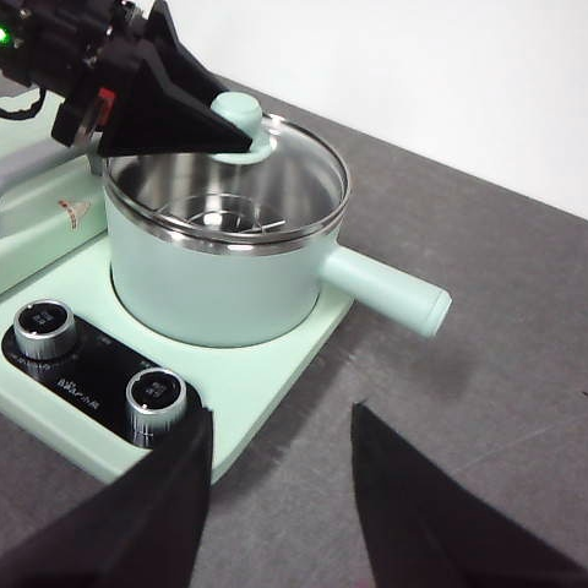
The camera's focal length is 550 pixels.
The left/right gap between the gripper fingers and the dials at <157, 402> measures 6.8 centimeters to the left.
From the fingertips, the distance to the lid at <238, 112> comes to 24.0 centimeters.
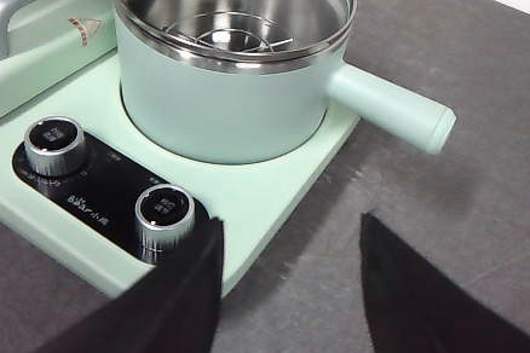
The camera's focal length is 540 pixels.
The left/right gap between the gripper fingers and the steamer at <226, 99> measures 3.8 centimeters to the left.
